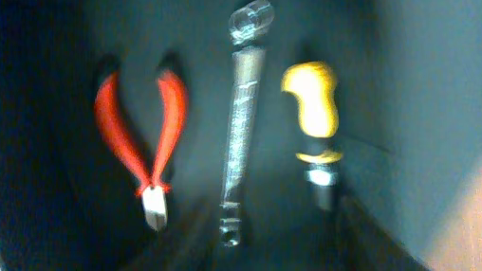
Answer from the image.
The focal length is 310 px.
- hand lateral shift for the pliers at pixel (169, 127) (mm; positive means left): 70
- forward reach from the jaw tips to the pliers at pixel (169, 127) (mm): 101
